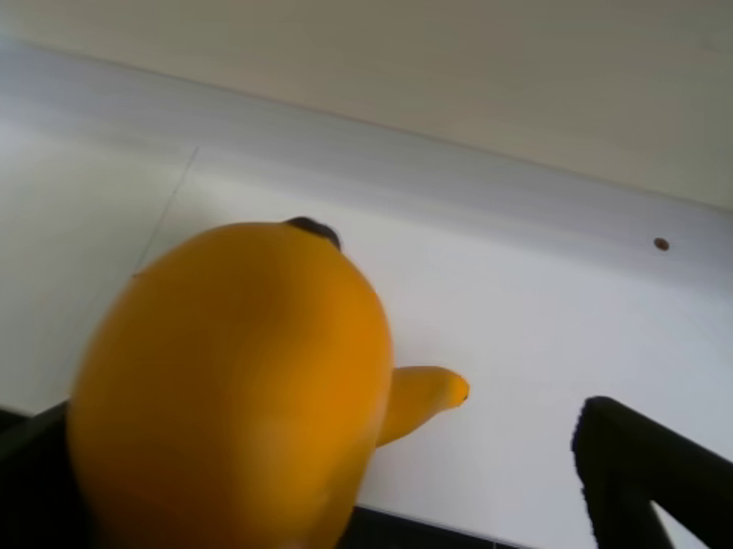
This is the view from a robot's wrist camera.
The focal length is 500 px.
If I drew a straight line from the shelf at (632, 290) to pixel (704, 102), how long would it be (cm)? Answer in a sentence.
The vector from the shelf at (632, 290) to pixel (704, 102) has a length of 9.0 cm.
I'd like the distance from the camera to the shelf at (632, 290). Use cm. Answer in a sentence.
Judging by eye, the shelf at (632, 290) is 25.0 cm from the camera.
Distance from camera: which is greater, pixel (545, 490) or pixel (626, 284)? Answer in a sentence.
Between pixel (626, 284) and pixel (545, 490), the one that lies farther from the camera is pixel (626, 284).
